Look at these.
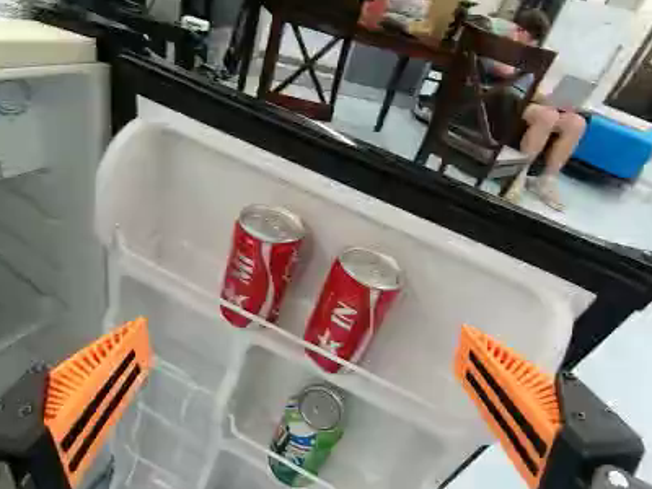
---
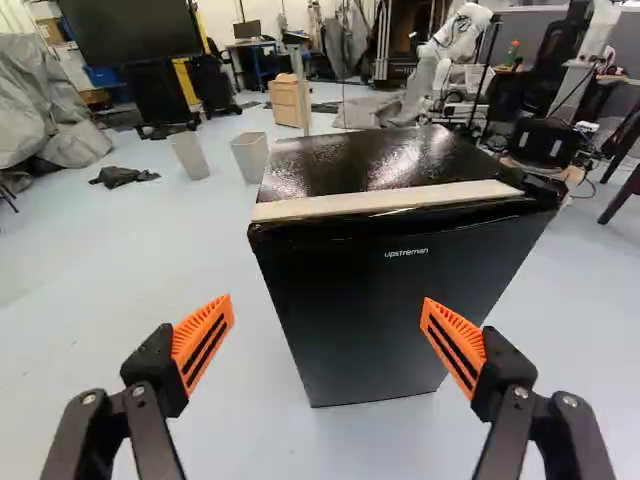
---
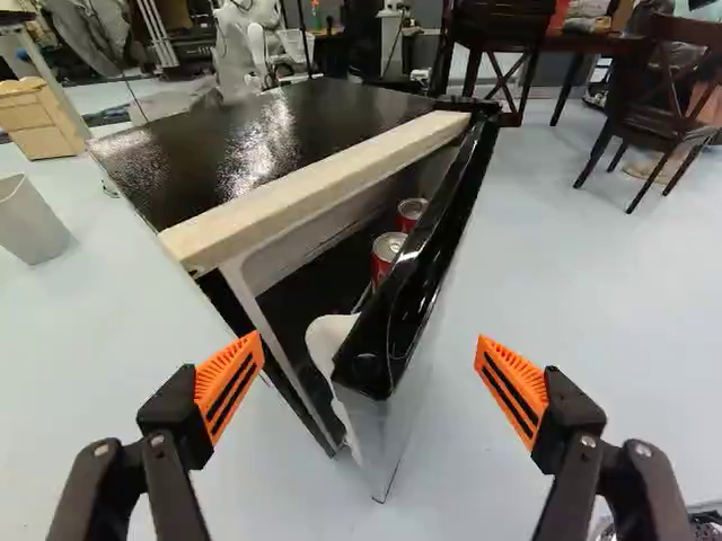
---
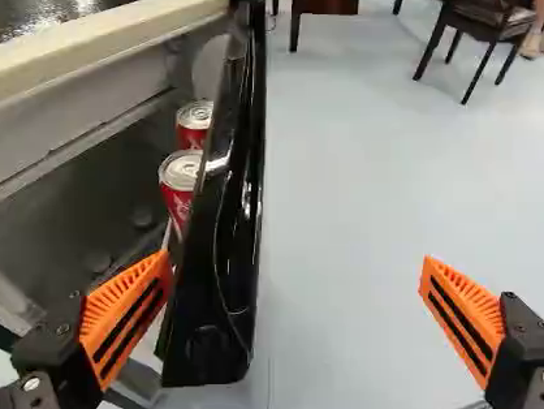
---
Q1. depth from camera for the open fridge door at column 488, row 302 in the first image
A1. about 30.8 centimeters

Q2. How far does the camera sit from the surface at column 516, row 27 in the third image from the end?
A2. about 205.9 centimeters

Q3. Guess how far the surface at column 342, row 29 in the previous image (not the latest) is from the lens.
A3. about 216.3 centimeters

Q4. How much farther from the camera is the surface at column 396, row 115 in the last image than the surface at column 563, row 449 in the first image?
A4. 149.2 centimeters

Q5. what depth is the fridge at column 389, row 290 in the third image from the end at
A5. about 43.6 centimeters

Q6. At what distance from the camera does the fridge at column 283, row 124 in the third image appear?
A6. about 38.4 centimeters

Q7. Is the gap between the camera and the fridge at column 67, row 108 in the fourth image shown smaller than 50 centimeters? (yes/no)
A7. yes

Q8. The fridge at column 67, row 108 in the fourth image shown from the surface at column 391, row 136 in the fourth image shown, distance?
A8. about 139.3 centimeters

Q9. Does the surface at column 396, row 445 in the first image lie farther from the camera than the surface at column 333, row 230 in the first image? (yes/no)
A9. yes

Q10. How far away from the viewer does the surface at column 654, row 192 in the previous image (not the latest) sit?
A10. about 172.6 centimeters

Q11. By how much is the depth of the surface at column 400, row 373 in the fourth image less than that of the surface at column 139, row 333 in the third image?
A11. 23.4 centimeters

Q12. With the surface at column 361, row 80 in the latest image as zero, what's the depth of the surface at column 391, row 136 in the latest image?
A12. about -36.9 centimeters

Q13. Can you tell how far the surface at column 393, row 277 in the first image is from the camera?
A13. about 29.9 centimeters

